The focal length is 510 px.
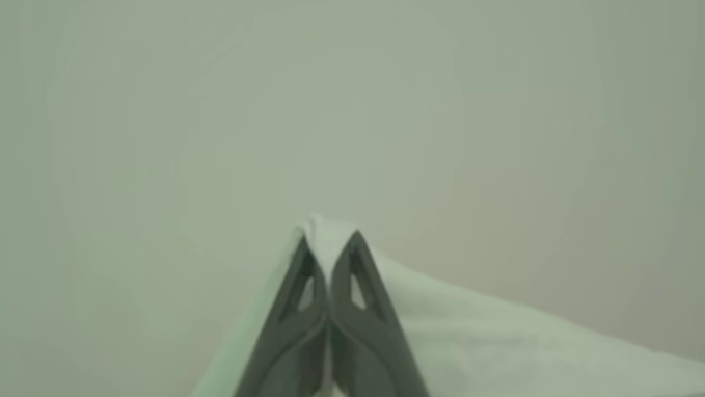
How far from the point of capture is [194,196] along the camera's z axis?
19.0 centimetres

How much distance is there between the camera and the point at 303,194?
0.681ft

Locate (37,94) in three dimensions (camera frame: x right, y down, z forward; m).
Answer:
(-0.109, -0.036, 0.168)

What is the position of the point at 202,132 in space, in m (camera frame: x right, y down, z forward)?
(-0.057, -0.025, 0.191)

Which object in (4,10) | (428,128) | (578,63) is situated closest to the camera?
(4,10)

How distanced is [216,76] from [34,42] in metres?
0.063

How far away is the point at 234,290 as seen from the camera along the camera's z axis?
19.6 centimetres

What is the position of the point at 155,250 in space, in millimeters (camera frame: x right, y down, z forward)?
(-74, 20, 184)

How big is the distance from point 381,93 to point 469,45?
8.3cm

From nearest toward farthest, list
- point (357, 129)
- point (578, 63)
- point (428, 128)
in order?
point (357, 129) < point (428, 128) < point (578, 63)

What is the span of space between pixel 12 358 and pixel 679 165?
1.310 ft

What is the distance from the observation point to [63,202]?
172mm

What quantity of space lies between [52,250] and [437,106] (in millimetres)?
210

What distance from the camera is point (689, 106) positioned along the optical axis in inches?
14.03

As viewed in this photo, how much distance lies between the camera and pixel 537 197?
31.3cm

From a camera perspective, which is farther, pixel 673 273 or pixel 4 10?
pixel 673 273

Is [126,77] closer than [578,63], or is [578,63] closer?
[126,77]

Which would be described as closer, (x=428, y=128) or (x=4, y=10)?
(x=4, y=10)

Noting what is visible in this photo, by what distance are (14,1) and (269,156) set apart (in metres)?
0.103

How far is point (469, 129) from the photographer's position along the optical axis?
0.301 metres

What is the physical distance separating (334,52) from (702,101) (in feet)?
0.912

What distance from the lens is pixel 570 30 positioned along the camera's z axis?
32.9 cm

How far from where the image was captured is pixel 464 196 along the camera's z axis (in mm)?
297
